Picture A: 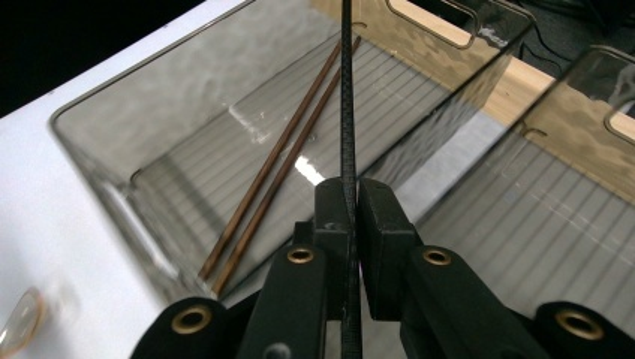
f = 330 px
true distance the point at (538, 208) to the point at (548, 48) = 1.305 m.
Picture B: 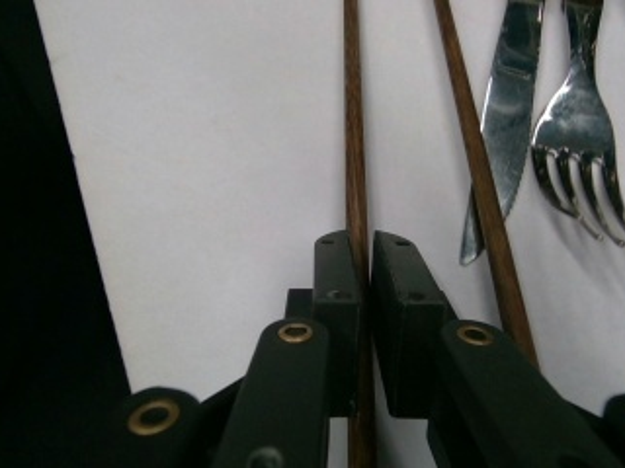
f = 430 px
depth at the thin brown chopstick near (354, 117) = 0.139 m.
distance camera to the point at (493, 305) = 0.109 m.
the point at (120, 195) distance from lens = 0.135 m.
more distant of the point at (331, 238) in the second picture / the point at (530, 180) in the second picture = The point at (530, 180) in the second picture.
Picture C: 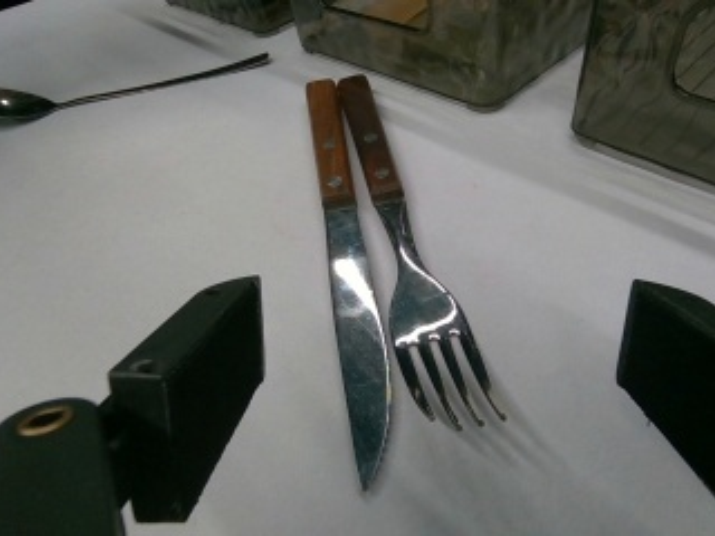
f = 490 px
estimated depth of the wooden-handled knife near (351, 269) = 0.170 m.
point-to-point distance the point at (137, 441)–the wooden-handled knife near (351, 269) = 0.111 m.
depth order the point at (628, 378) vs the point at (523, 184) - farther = The point at (523, 184).
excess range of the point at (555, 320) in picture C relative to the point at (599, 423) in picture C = 0.024 m.
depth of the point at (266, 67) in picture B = 0.155 m.
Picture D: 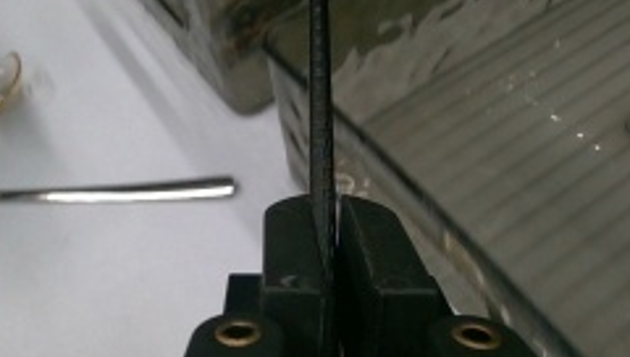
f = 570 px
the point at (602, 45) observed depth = 0.279 m.
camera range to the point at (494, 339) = 0.069 m.
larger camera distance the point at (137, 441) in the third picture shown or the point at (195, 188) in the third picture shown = The point at (195, 188) in the third picture shown.
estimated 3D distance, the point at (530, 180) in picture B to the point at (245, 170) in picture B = 0.086 m.
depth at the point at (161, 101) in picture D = 0.285 m.
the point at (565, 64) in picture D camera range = 0.274 m.
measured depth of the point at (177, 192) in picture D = 0.251 m.
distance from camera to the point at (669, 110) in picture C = 0.163 m.
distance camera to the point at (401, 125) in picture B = 0.137 m.
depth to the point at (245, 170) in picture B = 0.135 m.
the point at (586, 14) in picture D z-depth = 0.292 m.
